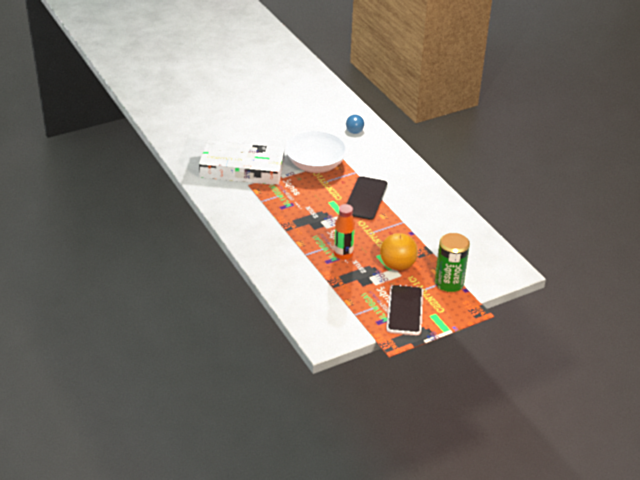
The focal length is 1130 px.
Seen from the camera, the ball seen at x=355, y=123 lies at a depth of 289 cm.
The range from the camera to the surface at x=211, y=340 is 322 cm.
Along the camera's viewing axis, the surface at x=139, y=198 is 373 cm out.
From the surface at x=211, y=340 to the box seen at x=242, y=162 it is 69 cm.
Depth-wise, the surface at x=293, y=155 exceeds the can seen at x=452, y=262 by 41 cm.
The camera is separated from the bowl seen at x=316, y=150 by 285 cm.
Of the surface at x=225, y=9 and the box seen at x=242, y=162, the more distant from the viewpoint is the surface at x=225, y=9.
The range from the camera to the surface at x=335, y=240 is 252 cm.
